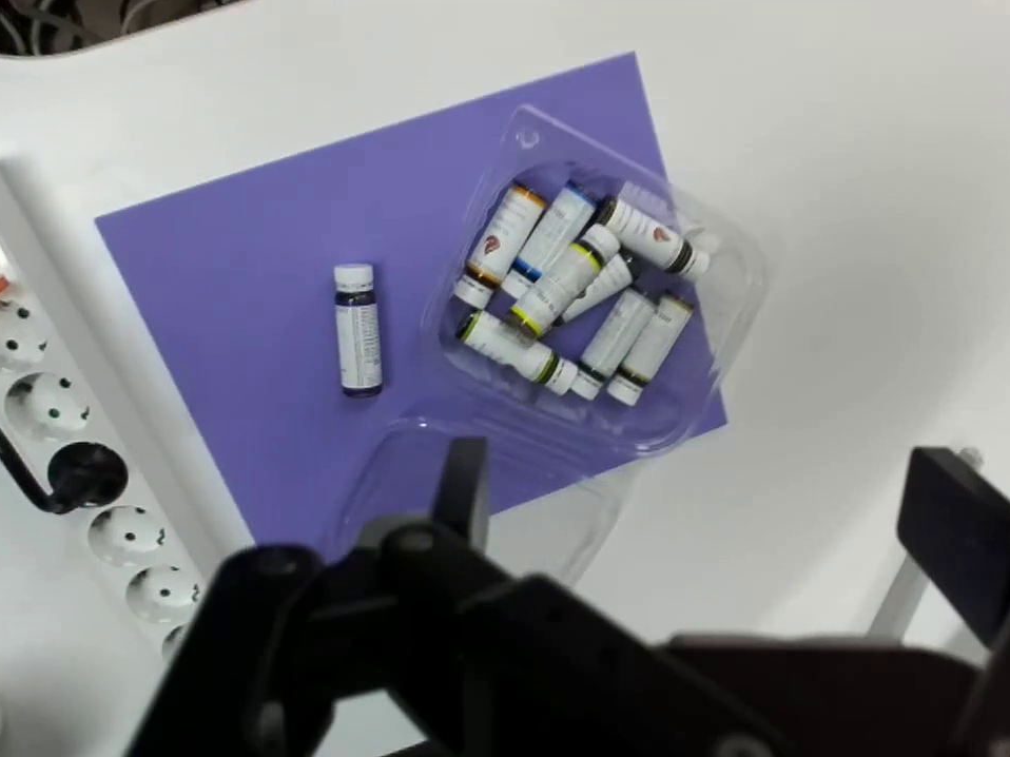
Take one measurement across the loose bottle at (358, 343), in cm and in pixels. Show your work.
Real span ≈ 7.7 cm
Opposite edges: (352, 264), (362, 395)
Span in the image = √((362 - 352)² + (395 - 264)²) = 131 px
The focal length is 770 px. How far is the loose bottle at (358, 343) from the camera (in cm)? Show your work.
Distance from the camera = focal length · real span / span in the image = 770 · 7.7 / 131 = 45.3 cm
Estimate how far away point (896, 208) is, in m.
0.54
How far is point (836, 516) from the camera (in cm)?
60.3
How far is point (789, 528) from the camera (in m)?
0.59
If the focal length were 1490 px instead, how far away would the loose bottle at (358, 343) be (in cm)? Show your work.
Distance from the camera = focal length · real span / span in the image = 1490 · 7.7 / 131 = 87.6 cm
